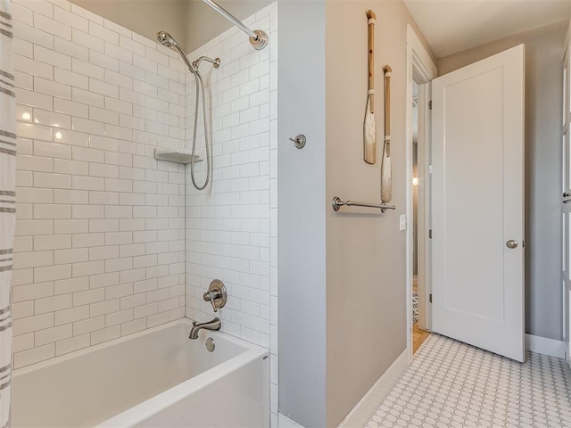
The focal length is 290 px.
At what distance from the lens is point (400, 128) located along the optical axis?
200 cm

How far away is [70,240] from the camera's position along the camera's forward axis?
4.95ft

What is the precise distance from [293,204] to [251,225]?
331 millimetres

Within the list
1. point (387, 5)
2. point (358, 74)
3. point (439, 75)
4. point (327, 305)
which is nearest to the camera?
point (327, 305)

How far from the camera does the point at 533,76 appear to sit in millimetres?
2414

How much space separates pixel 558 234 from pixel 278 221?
2350 mm

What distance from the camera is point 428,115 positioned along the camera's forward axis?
9.09 feet

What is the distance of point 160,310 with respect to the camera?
6.20 feet

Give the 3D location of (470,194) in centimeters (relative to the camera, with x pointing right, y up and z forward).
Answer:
(155, 16, 246)

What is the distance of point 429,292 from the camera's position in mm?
2766

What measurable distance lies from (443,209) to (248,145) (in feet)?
6.37

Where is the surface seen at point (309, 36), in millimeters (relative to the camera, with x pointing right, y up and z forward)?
(108, 816, 1351)

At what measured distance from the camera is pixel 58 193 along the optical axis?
57.5 inches

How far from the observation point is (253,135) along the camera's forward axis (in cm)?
162

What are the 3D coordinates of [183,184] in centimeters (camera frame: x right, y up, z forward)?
(-70, 21, 203)

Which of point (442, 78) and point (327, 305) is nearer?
point (327, 305)

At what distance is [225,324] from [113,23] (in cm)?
184

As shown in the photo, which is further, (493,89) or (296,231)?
(493,89)

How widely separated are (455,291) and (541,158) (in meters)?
1.28

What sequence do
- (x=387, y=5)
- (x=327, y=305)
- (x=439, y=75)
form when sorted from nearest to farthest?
(x=327, y=305), (x=387, y=5), (x=439, y=75)

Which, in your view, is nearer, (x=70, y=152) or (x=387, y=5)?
(x=70, y=152)

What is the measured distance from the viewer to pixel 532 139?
2.43 m

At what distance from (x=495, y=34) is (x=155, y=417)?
11.4ft
